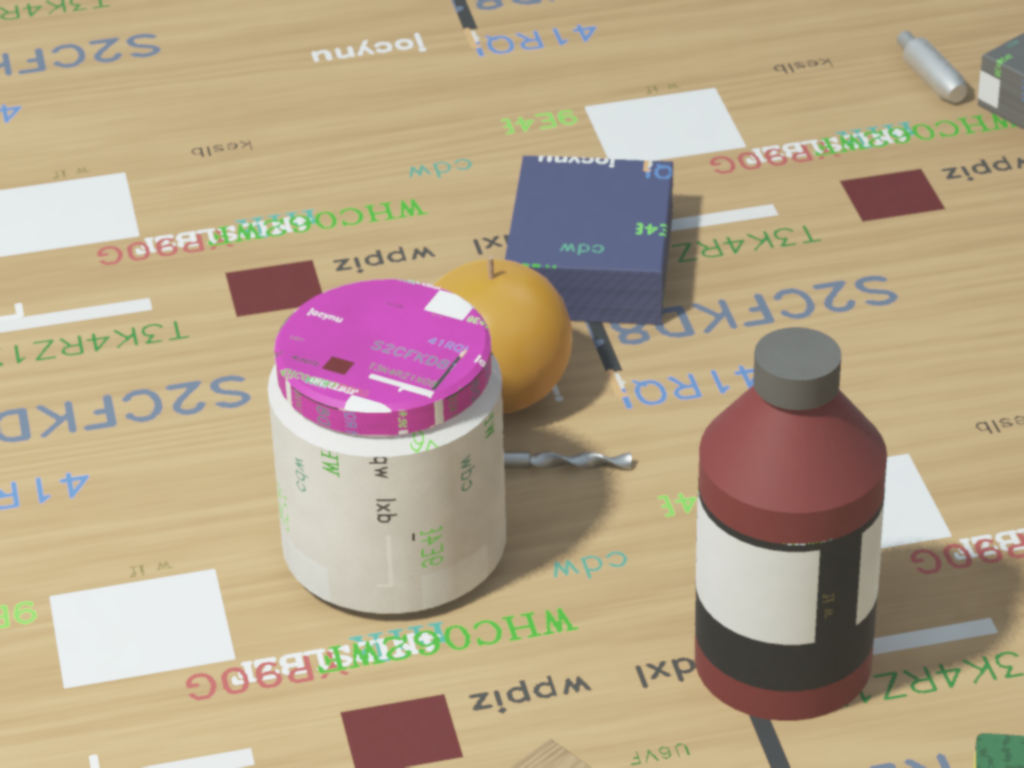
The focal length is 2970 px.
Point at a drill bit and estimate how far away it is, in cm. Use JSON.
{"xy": [559, 460], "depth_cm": 119.8}
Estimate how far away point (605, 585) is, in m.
1.15
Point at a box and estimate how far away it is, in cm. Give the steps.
Pixel: (596, 233)
Endpoints: (509, 236), (669, 243)
Size in pixels = sqrt((669 - 509)^2 + (243 - 236)^2) = 160 px
Actual size ≈ 6.9 cm
Distance = focal length * actual size / size in pixels = 2970 * 6.9 / 160 = 128.1 cm
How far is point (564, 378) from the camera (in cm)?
124.8
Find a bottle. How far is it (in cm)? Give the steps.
Pixel: (789, 537)
Endpoints: (697, 520), (882, 527)
Size in pixels = sqrt((882 - 697)^2 + (527 - 520)^2) = 185 px
Actual size ≈ 6.5 cm
Distance = focal length * actual size / size in pixels = 2970 * 6.5 / 185 = 104.4 cm
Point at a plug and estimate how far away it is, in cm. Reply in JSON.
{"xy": [932, 67], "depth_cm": 140.9}
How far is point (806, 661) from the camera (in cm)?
106.8
